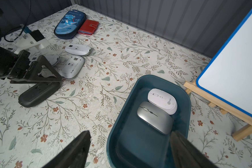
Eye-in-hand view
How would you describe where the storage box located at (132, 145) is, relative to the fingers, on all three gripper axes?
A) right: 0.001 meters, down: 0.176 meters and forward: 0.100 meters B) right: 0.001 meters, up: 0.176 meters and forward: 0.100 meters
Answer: A)
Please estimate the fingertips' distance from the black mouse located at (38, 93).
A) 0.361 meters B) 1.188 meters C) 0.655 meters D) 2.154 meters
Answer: A)
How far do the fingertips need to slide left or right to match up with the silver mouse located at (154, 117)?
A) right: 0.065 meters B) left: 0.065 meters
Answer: A)
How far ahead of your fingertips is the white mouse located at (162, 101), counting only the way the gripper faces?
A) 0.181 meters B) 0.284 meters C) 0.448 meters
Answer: A)
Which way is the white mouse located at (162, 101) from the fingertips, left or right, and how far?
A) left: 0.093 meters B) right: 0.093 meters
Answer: B)
